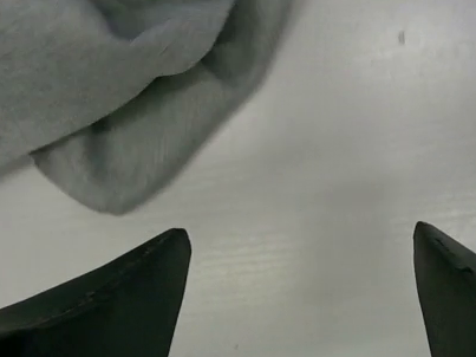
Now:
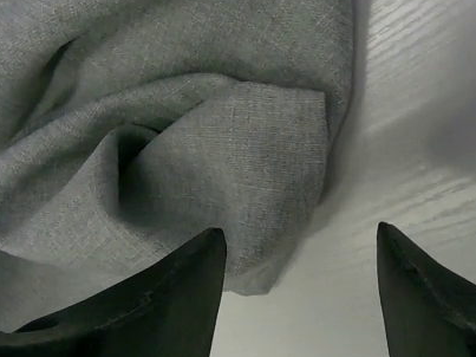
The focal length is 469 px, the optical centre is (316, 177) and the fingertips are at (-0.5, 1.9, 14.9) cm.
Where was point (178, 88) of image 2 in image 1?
[124, 13]
